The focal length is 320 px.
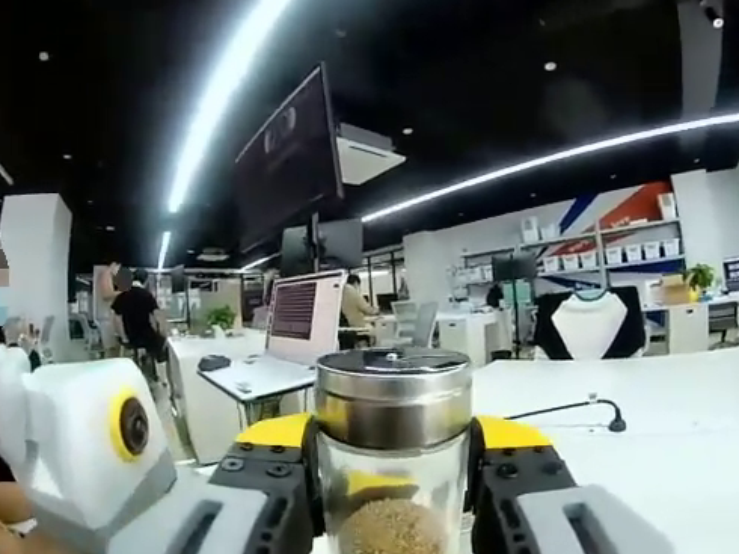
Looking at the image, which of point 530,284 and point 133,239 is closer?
point 530,284

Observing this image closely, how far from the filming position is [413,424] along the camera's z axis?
0.275ft

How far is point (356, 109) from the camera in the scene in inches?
108.89

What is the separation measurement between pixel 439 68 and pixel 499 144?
1.601 metres

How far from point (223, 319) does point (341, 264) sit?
5.269 feet

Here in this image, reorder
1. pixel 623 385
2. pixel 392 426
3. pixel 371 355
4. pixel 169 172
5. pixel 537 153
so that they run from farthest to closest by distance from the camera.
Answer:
pixel 537 153
pixel 169 172
pixel 623 385
pixel 371 355
pixel 392 426

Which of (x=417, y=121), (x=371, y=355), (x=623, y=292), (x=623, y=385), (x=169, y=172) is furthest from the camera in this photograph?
(x=169, y=172)

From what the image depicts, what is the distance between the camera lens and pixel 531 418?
0.558 metres

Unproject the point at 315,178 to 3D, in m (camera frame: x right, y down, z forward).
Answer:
(-0.119, -0.214, 0.667)

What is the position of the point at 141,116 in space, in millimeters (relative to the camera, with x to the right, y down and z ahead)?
(-2234, -1511, 2170)

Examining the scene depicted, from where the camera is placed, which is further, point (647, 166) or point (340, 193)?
point (647, 166)

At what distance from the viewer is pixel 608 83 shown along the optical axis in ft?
6.543

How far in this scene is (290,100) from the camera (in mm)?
738

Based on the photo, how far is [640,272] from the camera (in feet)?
11.178

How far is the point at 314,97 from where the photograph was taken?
2.145 feet

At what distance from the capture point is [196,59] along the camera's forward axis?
68.50 inches

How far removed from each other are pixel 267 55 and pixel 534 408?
104.08 inches

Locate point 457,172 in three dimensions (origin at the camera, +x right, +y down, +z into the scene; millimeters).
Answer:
(1244, -1492, 4240)

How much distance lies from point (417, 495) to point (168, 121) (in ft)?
11.237

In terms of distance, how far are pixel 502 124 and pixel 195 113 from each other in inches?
125.73

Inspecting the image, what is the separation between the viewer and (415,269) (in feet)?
21.087
